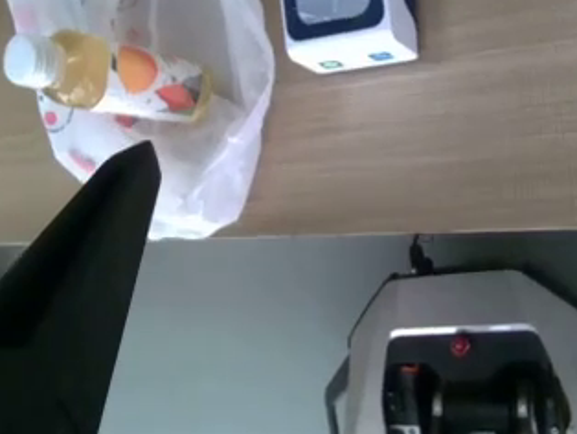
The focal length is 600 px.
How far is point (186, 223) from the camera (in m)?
0.512
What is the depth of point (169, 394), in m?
1.516
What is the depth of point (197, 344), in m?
1.476
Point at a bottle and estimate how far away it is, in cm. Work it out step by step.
Location: (101, 78)
Edge pixels: (6, 52), (208, 102)
Apparent size = sqrt((208 - 6)^2 + (102 - 52)^2) = 208 px
Actual size ≈ 17.3 cm
Distance = focal length * actual size / apparent size = 600 * 17.3 / 208 = 49.9 cm
